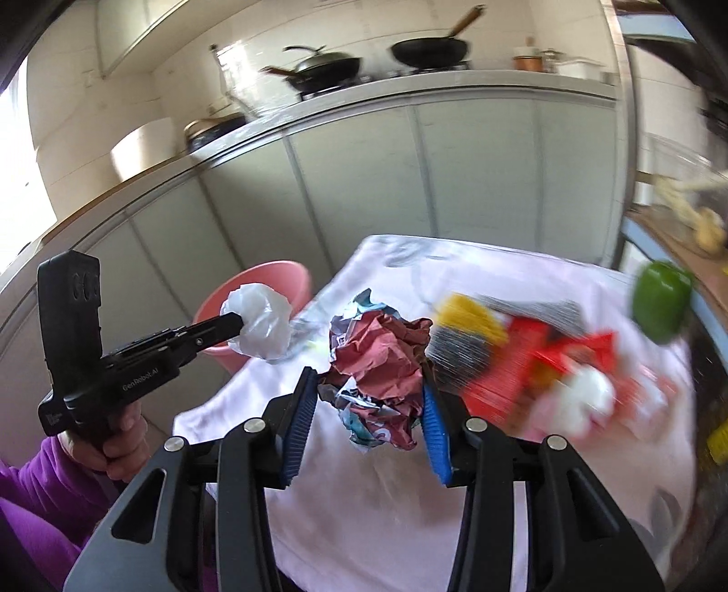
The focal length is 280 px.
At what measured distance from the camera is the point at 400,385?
0.342 feet

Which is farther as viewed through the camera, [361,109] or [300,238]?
[300,238]

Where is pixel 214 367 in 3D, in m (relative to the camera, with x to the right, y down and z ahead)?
(-0.532, 0.234, 0.867)

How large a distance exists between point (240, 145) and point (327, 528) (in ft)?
3.26

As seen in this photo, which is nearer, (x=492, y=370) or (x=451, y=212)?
(x=492, y=370)

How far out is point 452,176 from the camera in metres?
0.78

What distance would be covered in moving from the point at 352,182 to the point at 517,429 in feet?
2.69

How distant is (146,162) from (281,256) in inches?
27.79

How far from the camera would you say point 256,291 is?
8.06 inches

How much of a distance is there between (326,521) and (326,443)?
0.07m

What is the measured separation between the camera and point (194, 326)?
6.97 inches

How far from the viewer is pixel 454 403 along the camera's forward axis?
90 millimetres

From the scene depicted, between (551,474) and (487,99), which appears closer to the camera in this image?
(551,474)

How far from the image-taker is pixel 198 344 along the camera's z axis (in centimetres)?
17.1

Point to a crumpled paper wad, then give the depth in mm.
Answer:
[382, 364], 107 mm

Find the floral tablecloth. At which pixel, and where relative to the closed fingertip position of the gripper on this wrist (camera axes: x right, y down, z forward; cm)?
(387, 501), offset (1.6, 11.6, 4.4)

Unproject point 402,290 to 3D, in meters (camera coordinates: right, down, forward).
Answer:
(0.049, -0.013, 0.366)

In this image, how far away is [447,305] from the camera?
215 millimetres

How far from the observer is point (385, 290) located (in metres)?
0.38
